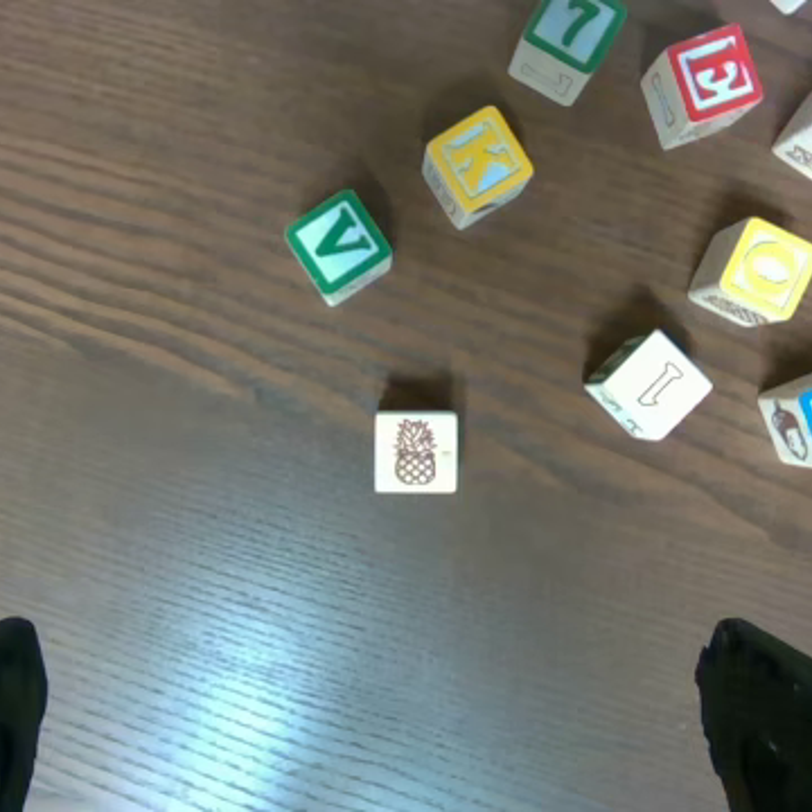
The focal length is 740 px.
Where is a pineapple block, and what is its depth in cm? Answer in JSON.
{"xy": [418, 436], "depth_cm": 27.1}
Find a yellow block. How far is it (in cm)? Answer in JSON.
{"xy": [774, 258], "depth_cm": 26.8}
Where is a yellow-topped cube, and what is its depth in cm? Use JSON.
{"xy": [479, 165], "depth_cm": 26.9}
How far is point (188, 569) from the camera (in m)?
0.304
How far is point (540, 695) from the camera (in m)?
0.302
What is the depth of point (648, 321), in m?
0.299
